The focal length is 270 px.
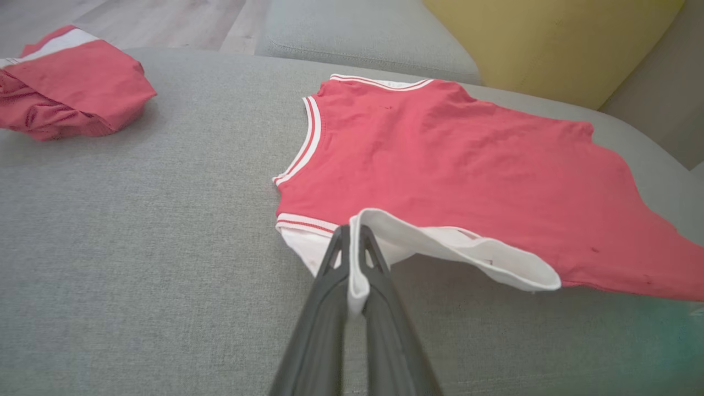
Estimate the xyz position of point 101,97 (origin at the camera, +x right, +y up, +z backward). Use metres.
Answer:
(-0.233, 0.105, -0.238)

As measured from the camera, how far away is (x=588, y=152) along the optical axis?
14.67 inches

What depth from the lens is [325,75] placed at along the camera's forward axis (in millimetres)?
406

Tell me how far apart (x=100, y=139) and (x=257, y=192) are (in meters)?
0.168

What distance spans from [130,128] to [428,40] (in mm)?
676

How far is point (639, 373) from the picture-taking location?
0.224 m

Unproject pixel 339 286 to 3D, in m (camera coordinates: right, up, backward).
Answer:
(-0.004, -0.021, -0.075)

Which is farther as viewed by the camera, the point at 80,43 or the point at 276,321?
the point at 80,43

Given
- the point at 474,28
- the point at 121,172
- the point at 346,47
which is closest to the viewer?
the point at 121,172

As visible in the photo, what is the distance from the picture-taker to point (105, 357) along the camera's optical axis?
16.0 cm

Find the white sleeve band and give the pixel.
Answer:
(456,251)

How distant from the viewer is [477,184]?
287 mm

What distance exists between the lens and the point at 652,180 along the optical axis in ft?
1.271

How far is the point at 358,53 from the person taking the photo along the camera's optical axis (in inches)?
23.30

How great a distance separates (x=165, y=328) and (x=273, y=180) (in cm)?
14.0

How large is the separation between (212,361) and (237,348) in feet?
0.056

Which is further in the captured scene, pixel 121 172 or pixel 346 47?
pixel 346 47

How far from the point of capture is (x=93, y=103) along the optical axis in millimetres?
232
